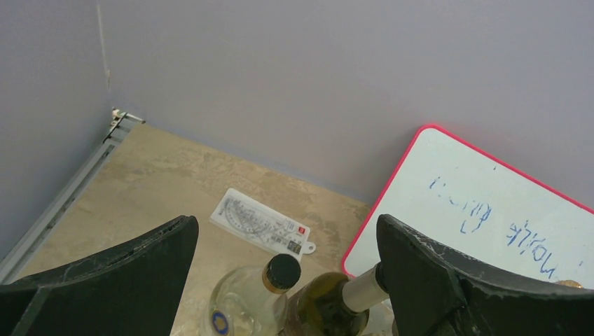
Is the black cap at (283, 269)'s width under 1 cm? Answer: No
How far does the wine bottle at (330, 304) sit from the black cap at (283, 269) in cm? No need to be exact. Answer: Approximately 8 cm
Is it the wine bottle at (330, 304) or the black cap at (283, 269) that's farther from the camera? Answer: The wine bottle
